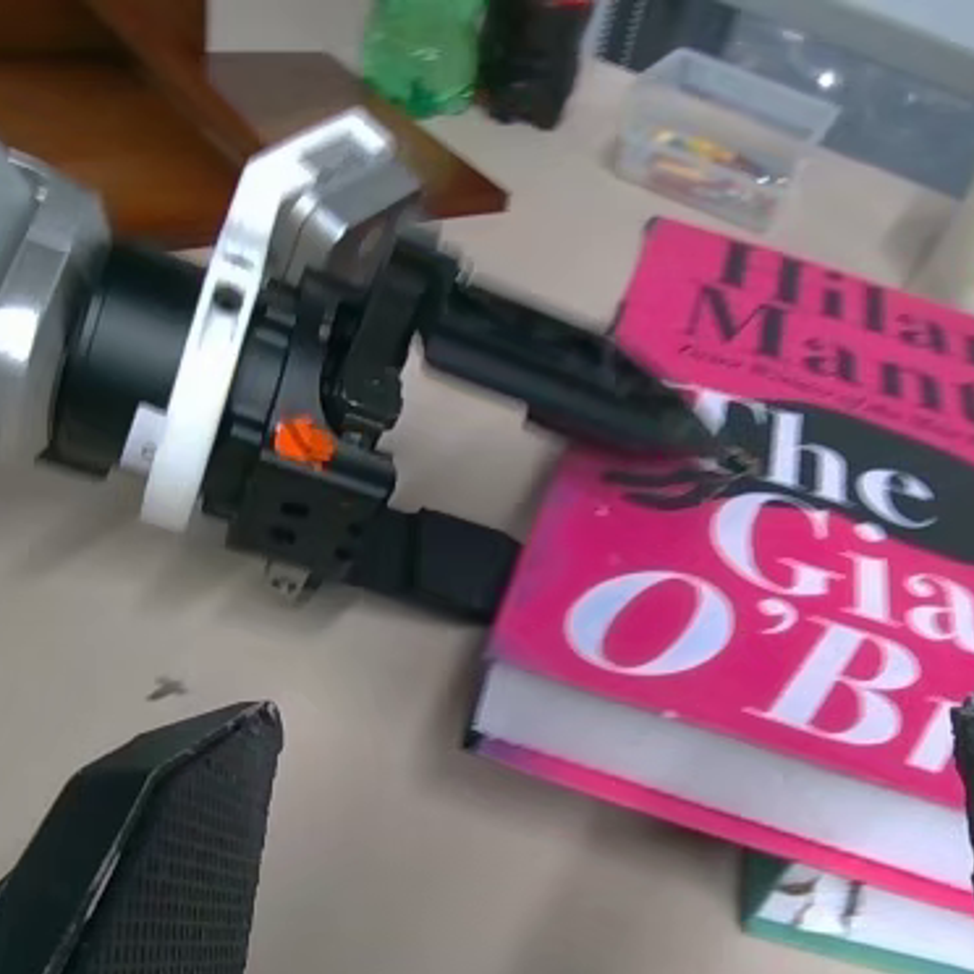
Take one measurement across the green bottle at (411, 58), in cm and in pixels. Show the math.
True span ≈ 5.7 cm
Endpoints: (365, 58), (475, 58)
Apparent span = 475 − 365 = 110 px
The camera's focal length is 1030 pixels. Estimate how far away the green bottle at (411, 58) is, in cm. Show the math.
Depth = focal length × true span ÷ apparent span = 1030 × 5.7 ÷ 110 = 53.4 cm
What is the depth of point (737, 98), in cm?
59.6
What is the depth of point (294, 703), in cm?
24.6
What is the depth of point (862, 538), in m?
0.251
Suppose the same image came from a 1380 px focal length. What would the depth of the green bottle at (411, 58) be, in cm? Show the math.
Depth = focal length × true span ÷ apparent span = 1380 × 5.7 ÷ 110 = 71.5 cm
